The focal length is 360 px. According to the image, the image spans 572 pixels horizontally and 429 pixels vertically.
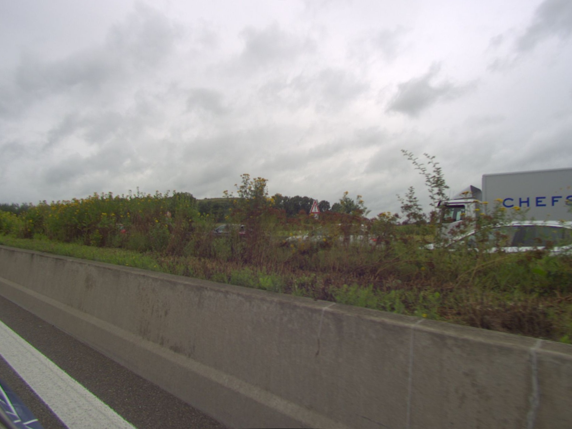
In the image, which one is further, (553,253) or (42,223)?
(42,223)

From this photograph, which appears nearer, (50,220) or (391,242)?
(391,242)

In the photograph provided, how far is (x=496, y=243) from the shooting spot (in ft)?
10.3

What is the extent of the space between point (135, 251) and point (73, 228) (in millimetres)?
4340

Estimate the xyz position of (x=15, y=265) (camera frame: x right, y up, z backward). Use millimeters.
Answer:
(-5278, -973, -6948)

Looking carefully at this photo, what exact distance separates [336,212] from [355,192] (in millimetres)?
548

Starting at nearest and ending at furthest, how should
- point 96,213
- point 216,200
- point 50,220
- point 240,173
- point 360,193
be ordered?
point 360,193 → point 240,173 → point 216,200 → point 96,213 → point 50,220

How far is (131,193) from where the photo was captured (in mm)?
7746

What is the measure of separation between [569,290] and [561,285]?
15cm

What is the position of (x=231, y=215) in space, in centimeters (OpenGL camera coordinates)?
(-79, -1, -516)

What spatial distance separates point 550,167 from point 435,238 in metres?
11.6

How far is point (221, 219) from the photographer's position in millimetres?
5738

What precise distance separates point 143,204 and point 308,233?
4.67 metres

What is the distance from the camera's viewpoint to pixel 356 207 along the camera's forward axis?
13.4ft

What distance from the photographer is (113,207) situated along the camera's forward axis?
924 centimetres

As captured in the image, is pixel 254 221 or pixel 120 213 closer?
pixel 254 221

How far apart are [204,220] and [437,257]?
4451 millimetres

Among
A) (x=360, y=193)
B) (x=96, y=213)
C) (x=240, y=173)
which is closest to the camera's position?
(x=360, y=193)

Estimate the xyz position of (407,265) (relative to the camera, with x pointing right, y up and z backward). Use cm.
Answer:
(122, -50, -360)

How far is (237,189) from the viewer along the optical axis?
5.05m

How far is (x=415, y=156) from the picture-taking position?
3.60 meters

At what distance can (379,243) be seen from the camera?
404 centimetres

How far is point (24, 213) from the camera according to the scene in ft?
49.5
